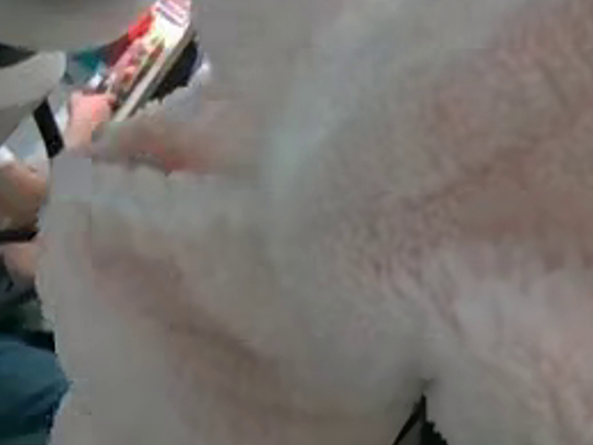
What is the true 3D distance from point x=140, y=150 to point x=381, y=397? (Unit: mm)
I get 51 millimetres.
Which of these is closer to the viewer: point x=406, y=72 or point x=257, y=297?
Point x=406, y=72 is closest.
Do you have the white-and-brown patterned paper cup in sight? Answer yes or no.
no
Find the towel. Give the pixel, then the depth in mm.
x=481, y=326, 58 millimetres
